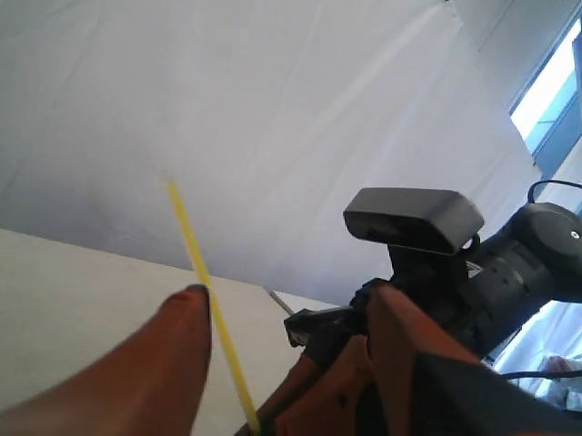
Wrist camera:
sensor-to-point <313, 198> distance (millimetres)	1199
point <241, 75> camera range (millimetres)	897
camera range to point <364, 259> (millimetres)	1515
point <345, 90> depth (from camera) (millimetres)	1085
